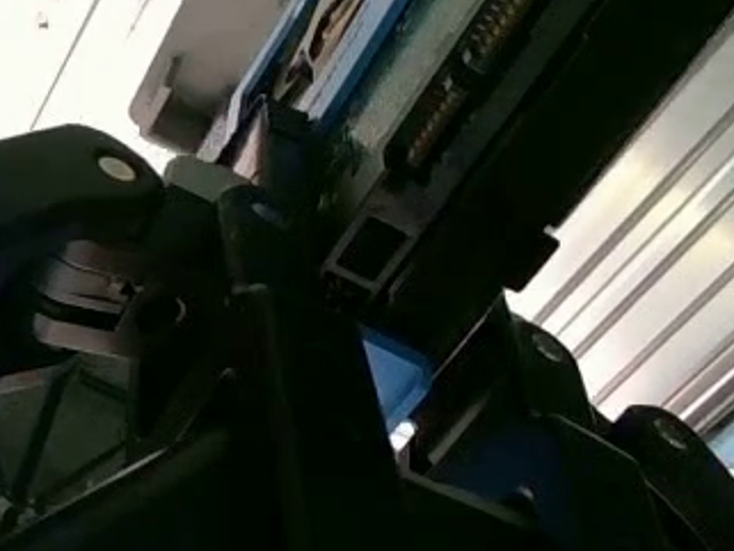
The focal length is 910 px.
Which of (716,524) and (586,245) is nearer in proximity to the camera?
(716,524)

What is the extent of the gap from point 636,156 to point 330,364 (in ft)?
1.594

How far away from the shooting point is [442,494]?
9.5 centimetres

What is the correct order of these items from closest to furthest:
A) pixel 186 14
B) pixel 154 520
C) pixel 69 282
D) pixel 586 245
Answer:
pixel 154 520 < pixel 69 282 < pixel 186 14 < pixel 586 245

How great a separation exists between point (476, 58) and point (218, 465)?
61 millimetres

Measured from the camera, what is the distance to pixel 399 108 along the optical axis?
123mm

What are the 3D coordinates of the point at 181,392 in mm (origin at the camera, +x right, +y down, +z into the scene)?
(-22, 14, 107)

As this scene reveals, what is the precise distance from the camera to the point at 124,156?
0.115 meters

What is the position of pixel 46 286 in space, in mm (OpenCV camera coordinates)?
(-39, 1, 107)

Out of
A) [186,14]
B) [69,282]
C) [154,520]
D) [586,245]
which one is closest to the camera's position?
[154,520]

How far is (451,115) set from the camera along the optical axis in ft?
0.384

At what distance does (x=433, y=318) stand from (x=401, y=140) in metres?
0.026

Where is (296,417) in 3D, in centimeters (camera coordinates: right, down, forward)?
(-0.7, 1.3, 8.5)

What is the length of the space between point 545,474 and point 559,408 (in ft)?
0.058

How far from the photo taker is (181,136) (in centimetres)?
49.4

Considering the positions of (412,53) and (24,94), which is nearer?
(412,53)

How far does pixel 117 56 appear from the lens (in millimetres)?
496

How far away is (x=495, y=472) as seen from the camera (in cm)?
11.5

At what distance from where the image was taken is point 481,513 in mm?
95

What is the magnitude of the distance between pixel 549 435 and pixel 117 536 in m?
0.055

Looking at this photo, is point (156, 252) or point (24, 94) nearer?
point (156, 252)

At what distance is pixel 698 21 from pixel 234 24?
0.402 metres

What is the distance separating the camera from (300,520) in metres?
0.075
